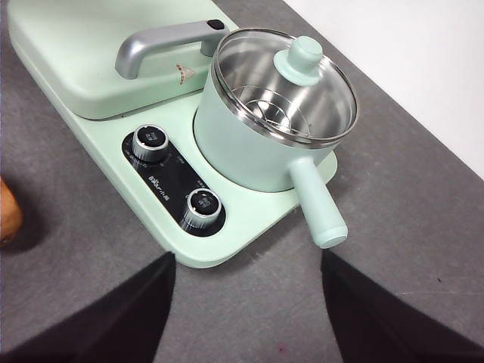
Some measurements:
**Move the jaws to point at the lid located at (274, 105): how far each way, in cm? Format: JSON Use signs: + is right and down.**
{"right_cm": 3.2, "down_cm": -0.9}

**Robot, how far forward along the gripper's pointing direction is the lid located at (274, 105) from your fingertips, in cm? Format: JSON**
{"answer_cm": 30.6}

